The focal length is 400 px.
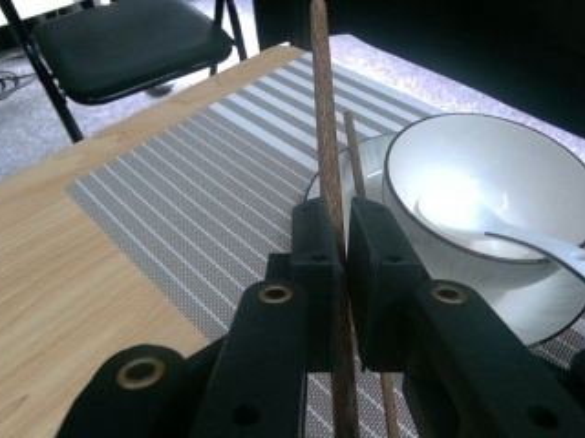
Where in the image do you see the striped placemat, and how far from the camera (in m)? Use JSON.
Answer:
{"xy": [189, 183], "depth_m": 0.323}

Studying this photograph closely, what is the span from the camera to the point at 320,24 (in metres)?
0.154

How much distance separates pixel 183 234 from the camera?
0.289 m

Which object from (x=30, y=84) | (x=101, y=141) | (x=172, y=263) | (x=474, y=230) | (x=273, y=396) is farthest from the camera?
(x=30, y=84)

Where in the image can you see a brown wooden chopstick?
(324, 137)

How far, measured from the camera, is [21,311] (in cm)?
25.3

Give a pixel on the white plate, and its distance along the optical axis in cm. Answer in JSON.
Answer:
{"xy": [545, 320], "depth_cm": 21.2}

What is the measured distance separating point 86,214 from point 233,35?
754 millimetres

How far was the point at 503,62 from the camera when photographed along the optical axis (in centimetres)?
104.9

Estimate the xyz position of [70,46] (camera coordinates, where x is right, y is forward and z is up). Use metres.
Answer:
(-0.472, 0.850, 0.368)

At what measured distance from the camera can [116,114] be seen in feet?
4.592

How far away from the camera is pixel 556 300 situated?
222mm

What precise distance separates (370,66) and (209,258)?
131.7 cm

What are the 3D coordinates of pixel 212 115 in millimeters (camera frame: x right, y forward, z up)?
(-76, 384, 99)

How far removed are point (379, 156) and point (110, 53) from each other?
2.440 feet

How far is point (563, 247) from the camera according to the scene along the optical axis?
173 mm

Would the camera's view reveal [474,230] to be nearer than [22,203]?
Yes

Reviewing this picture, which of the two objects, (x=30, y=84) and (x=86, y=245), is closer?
(x=86, y=245)

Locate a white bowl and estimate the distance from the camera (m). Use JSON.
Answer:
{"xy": [545, 165], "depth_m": 0.231}

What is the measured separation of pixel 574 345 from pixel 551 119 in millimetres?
1042

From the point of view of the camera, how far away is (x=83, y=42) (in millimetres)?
861

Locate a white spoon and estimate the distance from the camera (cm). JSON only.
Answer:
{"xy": [545, 249], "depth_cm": 17.6}
